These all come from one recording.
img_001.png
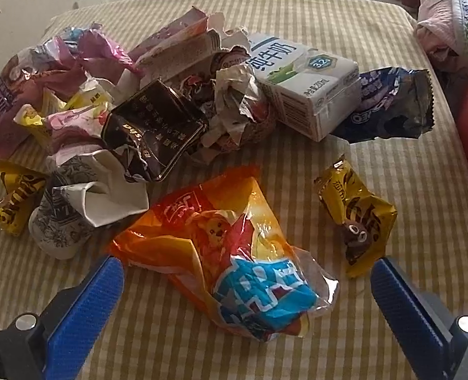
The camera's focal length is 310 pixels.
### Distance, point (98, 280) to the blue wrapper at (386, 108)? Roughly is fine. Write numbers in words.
Nineteen centimetres.

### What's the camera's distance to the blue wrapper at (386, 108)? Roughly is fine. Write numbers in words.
Eighteen centimetres.

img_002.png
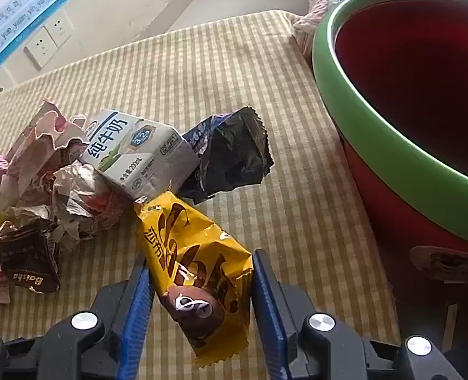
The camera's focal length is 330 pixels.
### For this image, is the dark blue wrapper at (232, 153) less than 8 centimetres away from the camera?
No.

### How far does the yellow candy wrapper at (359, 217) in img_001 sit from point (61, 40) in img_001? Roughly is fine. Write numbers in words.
Thirty-two centimetres.

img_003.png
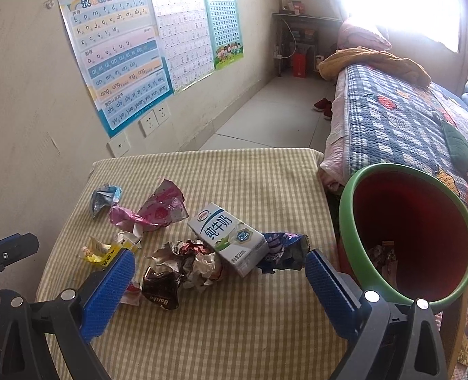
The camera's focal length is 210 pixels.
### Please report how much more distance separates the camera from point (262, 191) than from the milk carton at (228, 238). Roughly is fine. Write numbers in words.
Twelve centimetres.

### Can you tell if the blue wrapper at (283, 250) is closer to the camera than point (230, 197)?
Yes.

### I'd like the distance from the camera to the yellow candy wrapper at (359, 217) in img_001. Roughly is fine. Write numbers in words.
Eighteen centimetres.

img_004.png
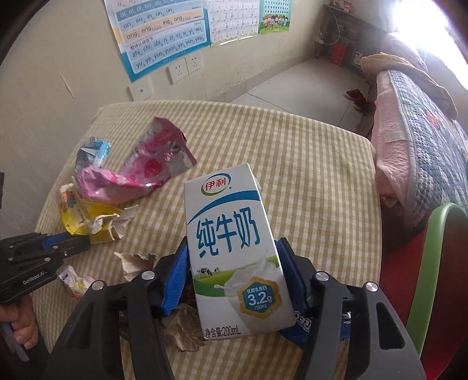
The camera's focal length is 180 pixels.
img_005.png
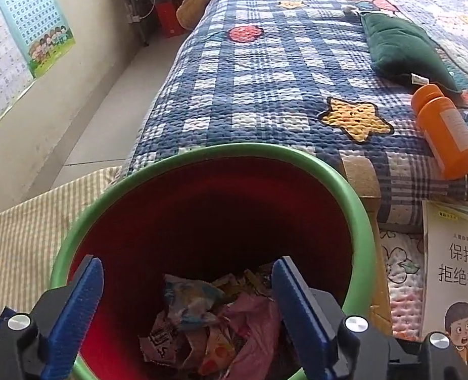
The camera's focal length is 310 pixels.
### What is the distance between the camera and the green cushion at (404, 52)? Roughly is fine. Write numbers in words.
Forty-four centimetres.

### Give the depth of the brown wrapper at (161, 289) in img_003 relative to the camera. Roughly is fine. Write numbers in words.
Twenty-four centimetres.

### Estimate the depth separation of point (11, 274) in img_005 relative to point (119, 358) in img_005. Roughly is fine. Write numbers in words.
Nine centimetres.

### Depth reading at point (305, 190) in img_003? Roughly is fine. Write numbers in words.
Thirty-eight centimetres.

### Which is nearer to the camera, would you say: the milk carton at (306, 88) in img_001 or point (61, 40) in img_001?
The milk carton at (306, 88) in img_001.

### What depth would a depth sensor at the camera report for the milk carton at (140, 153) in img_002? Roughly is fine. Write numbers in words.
Twenty-one centimetres.

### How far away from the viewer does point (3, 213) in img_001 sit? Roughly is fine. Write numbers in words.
Nineteen centimetres.

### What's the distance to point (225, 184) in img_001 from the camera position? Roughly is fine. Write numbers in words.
Nineteen centimetres.

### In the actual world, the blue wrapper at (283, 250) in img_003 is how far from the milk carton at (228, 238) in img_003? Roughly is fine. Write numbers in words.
Seven centimetres.

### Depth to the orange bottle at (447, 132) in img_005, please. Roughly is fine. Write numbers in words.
Thirty centimetres.

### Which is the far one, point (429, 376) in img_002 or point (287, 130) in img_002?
Point (287, 130) in img_002.

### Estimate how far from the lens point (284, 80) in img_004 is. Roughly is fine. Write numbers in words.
One hundred eleven centimetres.

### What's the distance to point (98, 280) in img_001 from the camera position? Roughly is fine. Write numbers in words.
Nine centimetres.

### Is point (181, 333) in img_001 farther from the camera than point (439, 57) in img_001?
No.

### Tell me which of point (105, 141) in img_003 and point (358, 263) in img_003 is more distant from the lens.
Point (105, 141) in img_003.

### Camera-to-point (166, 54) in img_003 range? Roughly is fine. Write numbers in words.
Seventy-nine centimetres.

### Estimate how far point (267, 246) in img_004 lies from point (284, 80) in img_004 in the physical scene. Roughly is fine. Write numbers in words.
One hundred forty-one centimetres.

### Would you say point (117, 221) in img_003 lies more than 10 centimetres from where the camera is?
Yes.

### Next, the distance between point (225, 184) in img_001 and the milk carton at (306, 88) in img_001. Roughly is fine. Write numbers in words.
Eight centimetres.

